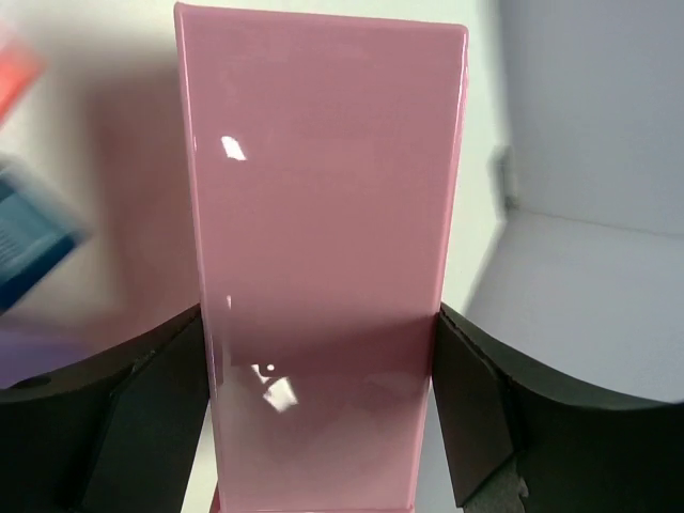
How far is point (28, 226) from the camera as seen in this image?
106 millimetres

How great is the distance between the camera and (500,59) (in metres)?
0.433

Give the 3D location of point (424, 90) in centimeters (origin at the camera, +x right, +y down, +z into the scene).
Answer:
(2.0, -4.3, 10.3)

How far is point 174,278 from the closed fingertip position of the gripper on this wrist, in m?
0.073

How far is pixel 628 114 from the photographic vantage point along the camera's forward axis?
16.85 inches

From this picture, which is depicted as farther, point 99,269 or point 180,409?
point 99,269

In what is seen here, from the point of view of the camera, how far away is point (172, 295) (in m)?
0.181

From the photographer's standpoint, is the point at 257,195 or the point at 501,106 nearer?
the point at 257,195

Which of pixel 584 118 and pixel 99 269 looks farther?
pixel 584 118

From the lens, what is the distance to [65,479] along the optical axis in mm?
66

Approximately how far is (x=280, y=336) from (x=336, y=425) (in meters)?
0.037

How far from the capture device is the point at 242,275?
4.54 inches

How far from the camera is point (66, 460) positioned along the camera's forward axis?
65mm

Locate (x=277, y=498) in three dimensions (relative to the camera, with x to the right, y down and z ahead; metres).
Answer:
(-0.022, 0.081, 0.142)

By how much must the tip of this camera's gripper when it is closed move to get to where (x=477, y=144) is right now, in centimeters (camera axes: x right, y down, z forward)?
(14.4, -13.7, 27.8)

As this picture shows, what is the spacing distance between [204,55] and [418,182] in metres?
0.061

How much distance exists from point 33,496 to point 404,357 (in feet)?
0.307

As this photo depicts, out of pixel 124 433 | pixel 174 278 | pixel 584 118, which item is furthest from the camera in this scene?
pixel 584 118

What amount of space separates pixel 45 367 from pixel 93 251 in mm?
46

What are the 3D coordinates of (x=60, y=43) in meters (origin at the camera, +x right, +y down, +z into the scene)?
(-0.086, -0.067, 0.126)

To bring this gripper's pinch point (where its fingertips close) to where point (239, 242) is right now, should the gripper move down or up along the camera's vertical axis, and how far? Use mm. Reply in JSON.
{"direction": "up", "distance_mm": 22}

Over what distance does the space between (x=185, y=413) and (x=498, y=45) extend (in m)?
0.442

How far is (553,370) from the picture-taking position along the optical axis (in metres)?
0.088

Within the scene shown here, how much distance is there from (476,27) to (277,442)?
0.369 meters

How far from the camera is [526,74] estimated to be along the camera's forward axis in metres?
0.451

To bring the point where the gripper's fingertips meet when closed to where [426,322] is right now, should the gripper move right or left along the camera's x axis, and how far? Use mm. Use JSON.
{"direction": "right", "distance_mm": 32}

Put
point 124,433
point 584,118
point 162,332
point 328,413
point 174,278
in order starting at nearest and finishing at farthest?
point 124,433
point 162,332
point 328,413
point 174,278
point 584,118
